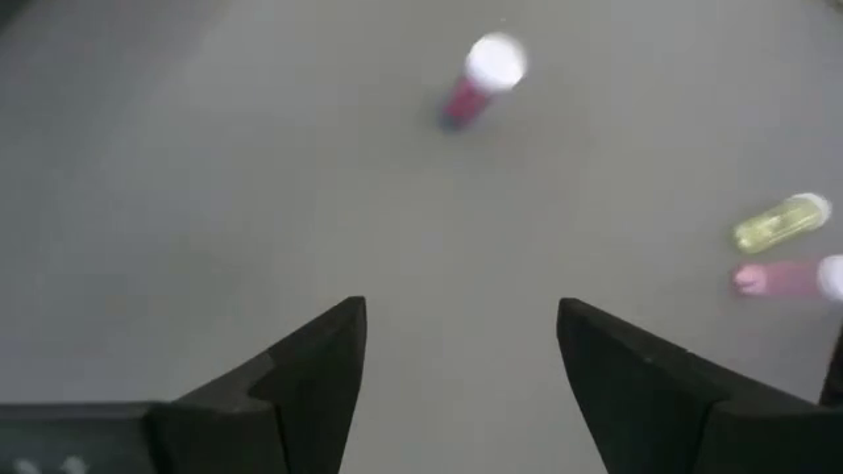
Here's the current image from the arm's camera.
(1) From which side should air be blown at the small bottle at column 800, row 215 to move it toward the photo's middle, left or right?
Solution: right
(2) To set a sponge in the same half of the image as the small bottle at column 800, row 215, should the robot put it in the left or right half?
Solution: right
